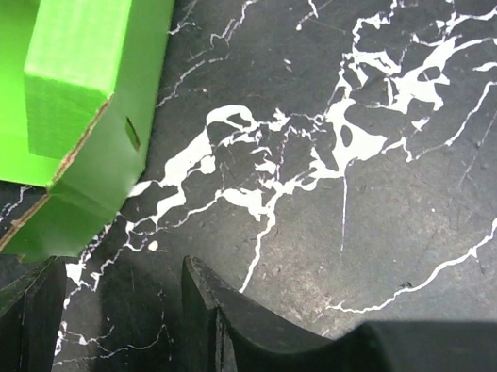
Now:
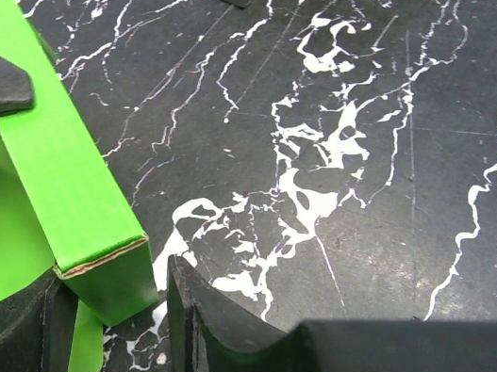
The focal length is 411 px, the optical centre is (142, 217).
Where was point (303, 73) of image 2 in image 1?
out of view
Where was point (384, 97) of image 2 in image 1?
[496, 41]
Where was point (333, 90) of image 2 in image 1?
[437, 19]
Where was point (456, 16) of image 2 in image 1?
out of view
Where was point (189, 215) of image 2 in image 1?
[223, 120]
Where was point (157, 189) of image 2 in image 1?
[201, 85]
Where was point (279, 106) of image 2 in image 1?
[365, 25]
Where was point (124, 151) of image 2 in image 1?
[180, 36]
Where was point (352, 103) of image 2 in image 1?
[453, 39]
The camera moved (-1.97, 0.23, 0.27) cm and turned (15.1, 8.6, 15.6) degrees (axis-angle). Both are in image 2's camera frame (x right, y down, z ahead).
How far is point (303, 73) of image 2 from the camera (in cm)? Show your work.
Match in image 1: out of view, so can't triangulate
Estimated depth ~ 21.3 cm
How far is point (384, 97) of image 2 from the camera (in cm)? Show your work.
Match in image 1: (496, 41)
Lens distortion: too large to triangulate
Estimated depth ~ 20.1 cm
